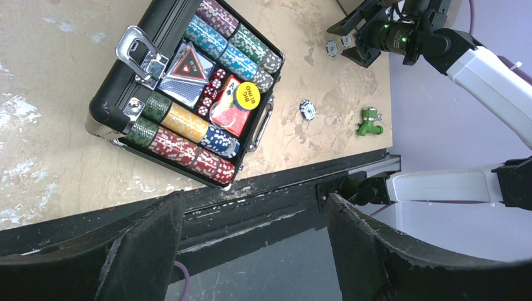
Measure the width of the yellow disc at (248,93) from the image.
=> 4.9 cm
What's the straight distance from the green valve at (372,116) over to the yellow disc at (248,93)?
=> 41.5 cm
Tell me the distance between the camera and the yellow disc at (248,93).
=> 49.2 cm
